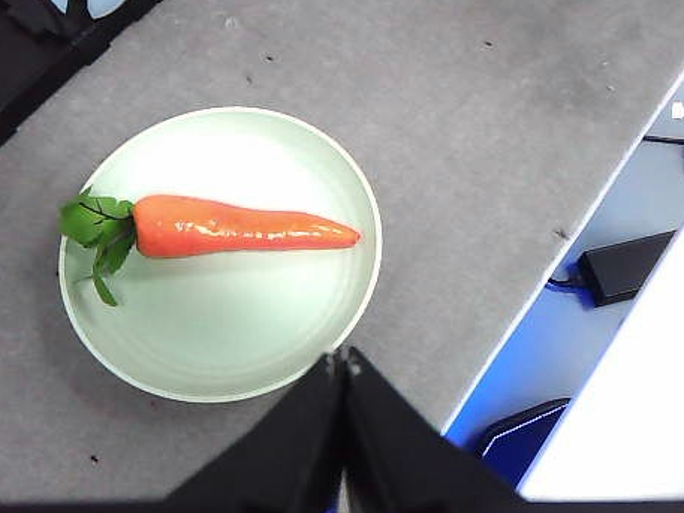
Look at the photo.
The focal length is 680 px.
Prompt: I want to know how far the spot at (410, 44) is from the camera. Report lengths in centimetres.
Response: Approx. 51.1 centimetres.

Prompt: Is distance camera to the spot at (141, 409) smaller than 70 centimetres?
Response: Yes.

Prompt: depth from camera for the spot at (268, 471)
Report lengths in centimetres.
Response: Approx. 8.5 centimetres.

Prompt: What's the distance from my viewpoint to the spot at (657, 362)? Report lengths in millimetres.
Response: Approx. 412 millimetres.

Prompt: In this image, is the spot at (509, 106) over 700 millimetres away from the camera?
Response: No.

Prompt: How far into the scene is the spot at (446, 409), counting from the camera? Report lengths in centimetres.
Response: Approx. 40.6 centimetres.

